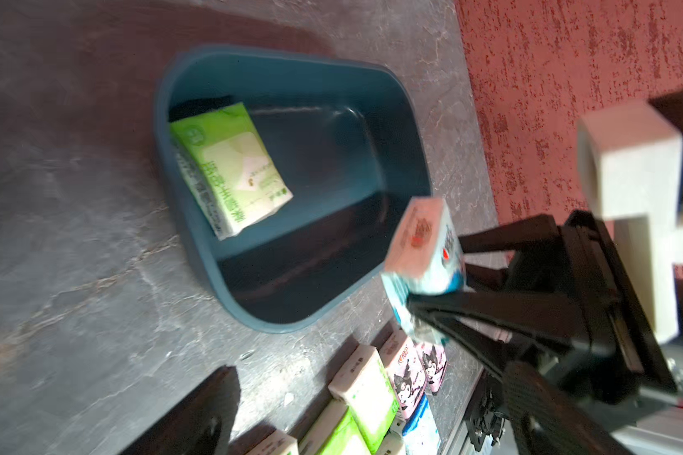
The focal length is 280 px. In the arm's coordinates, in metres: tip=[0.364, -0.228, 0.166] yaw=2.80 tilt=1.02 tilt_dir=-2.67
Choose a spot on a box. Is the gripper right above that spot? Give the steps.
Box: at (279, 324)
Going straight down, the gripper lands at: (208, 327)
Error right in the picture ≈ 0.016 m
Error up in the picture ≈ 0.007 m
Picture right, in the arm's axes = (cos(yaw), sin(yaw)) = (cos(2.80), sin(2.80)) = (-0.942, 0.335)
Picture up, in the arm's axes = (-sin(yaw), cos(yaw)) = (-0.335, -0.942)
Move = error right × picture right + error up × picture up = 0.016 × (-0.942, 0.335) + 0.007 × (-0.335, -0.942) = (-0.017, -0.001) m
Goal = tip + move = (0.364, -0.228) + (-0.017, -0.001) = (0.347, -0.229) m
Distance to move = √((-0.017)² + (-0.001)²) = 0.017 m
Lined up (within 0.02 m)? 0.017 < 0.02, so yes
